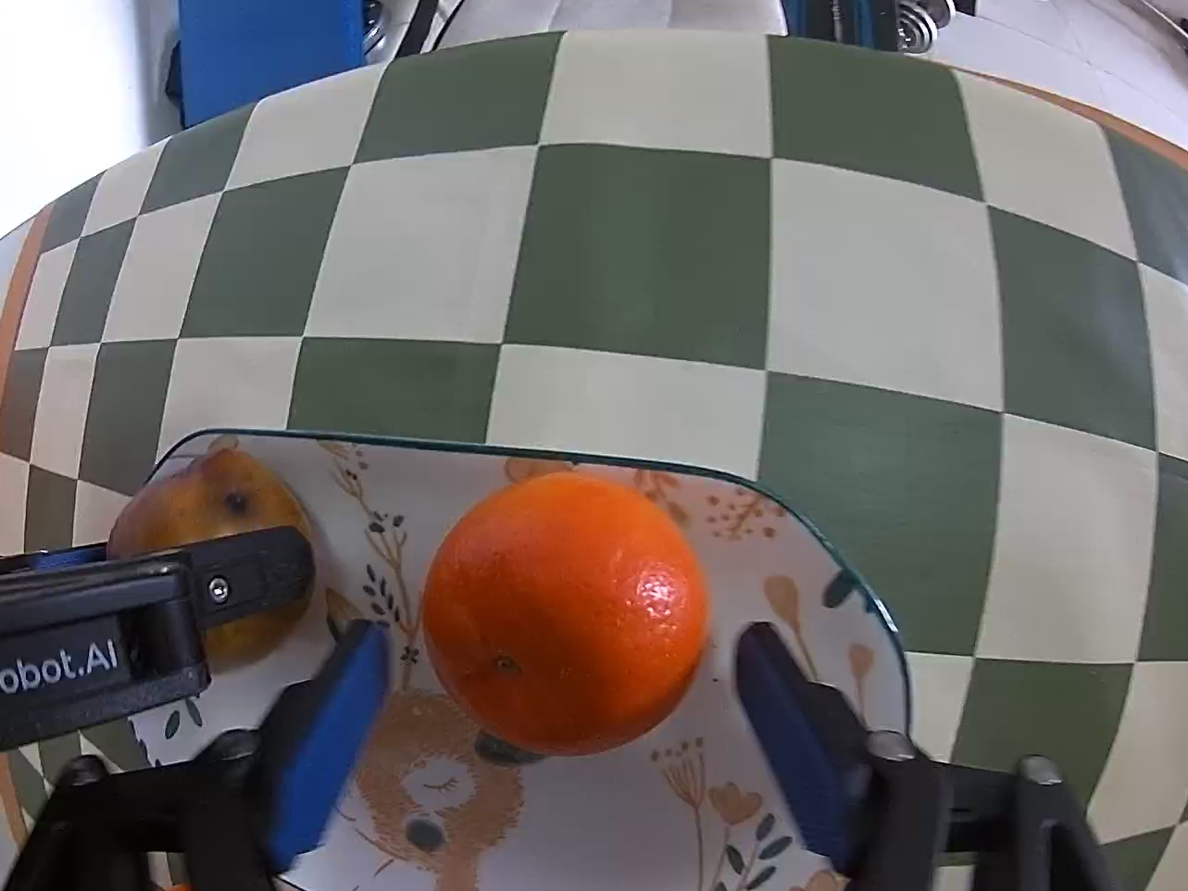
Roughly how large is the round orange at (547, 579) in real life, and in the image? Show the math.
Actual size ≈ 5.7 cm
Opposite edges: (500, 491), (632, 739)
Size in the image = sqrt((632 - 500)^2 + (739 - 491)^2) = 281 px
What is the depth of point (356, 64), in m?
0.525
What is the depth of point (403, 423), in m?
0.174
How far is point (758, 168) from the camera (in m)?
0.154
